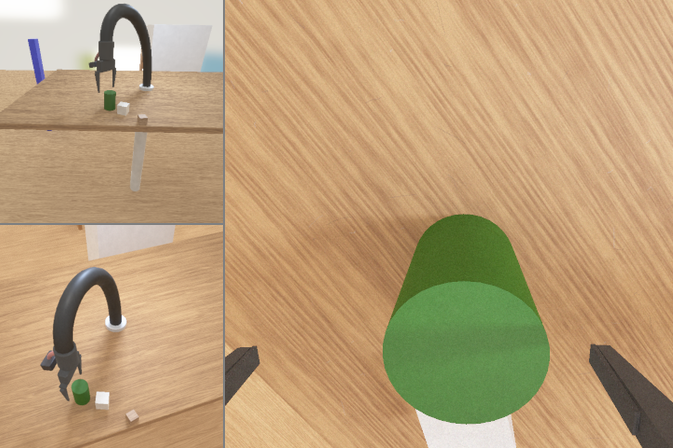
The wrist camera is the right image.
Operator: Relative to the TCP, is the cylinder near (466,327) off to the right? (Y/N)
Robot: Y.
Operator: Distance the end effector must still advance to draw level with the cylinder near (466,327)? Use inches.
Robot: That'd be 0.5 in.
